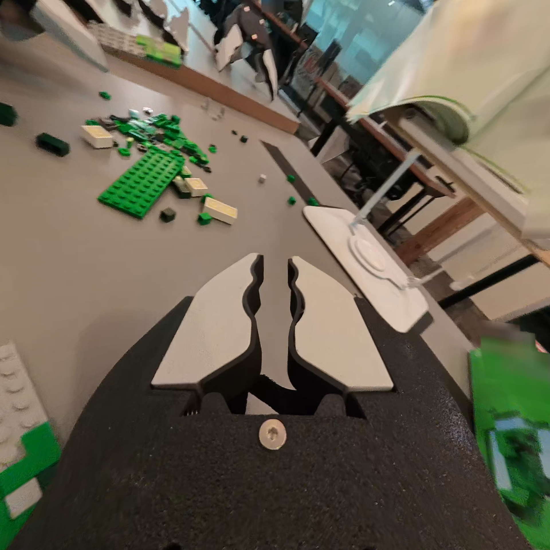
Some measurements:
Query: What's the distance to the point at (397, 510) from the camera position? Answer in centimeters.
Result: 4.0 cm
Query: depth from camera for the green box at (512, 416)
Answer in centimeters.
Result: 23.2 cm
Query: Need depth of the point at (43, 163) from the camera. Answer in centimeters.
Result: 17.1 cm
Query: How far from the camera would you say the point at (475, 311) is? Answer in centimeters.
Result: 286.7 cm
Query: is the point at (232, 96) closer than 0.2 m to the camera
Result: no
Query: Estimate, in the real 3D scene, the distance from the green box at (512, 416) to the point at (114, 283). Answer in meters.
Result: 0.377 m
